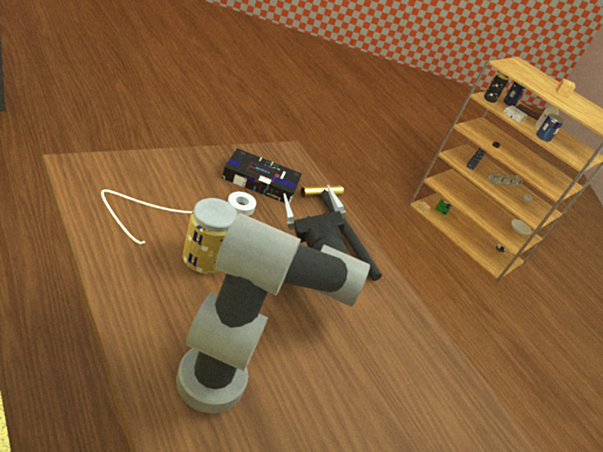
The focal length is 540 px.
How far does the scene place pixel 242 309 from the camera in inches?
29.74

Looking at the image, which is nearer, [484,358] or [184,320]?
[184,320]

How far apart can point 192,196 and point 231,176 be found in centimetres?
11.5

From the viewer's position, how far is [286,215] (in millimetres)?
1271

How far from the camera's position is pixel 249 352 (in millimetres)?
759

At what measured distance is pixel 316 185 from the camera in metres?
1.396

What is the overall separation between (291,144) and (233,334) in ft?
2.760

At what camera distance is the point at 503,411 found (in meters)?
1.026

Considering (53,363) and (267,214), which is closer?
(267,214)

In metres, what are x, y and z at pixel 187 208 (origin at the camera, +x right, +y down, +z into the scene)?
(-0.251, -0.039, 1.189)

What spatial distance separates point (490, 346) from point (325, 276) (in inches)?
70.53

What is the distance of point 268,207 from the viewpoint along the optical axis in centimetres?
127.3

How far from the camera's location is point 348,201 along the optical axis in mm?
2930

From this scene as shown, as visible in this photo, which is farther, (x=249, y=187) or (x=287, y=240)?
(x=249, y=187)

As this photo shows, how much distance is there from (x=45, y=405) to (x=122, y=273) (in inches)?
36.50

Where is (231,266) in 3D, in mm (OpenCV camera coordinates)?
(-94, 54, 730)

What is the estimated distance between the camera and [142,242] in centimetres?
107.2
